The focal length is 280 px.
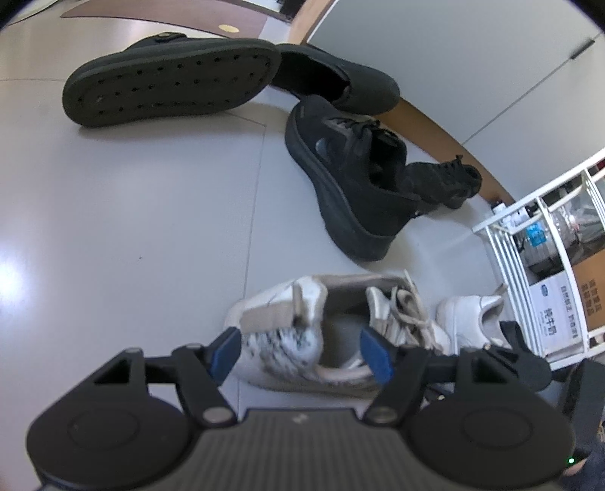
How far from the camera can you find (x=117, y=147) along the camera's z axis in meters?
0.258

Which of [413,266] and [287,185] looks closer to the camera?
[287,185]

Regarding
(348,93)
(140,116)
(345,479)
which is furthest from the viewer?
(348,93)

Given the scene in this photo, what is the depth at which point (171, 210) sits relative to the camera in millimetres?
267

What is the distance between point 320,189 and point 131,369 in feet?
1.093

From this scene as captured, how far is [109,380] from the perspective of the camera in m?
0.071

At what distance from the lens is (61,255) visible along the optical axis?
7.49 inches

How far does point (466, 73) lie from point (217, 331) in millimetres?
677

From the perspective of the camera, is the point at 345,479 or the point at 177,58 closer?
the point at 345,479

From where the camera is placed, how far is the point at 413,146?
636mm

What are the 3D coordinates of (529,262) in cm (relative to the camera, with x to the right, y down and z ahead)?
(88.6, -1.2, 80.8)

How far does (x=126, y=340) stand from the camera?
0.658 feet

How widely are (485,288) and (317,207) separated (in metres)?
0.470

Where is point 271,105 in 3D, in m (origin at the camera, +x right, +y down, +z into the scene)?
(-0.050, -0.273, 0.419)

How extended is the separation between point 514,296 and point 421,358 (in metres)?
0.746

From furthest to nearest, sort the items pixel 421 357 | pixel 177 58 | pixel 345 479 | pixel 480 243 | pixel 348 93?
pixel 480 243 → pixel 348 93 → pixel 177 58 → pixel 421 357 → pixel 345 479

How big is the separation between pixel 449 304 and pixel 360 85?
1.318 ft

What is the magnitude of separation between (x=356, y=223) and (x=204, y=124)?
247 mm

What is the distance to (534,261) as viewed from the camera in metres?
0.792

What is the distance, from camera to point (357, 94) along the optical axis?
0.426 meters

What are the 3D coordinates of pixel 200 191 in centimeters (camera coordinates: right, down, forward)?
(-11.2, -8.3, 29.3)

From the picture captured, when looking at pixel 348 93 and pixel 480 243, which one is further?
pixel 480 243

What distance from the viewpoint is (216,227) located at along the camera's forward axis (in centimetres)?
28.6
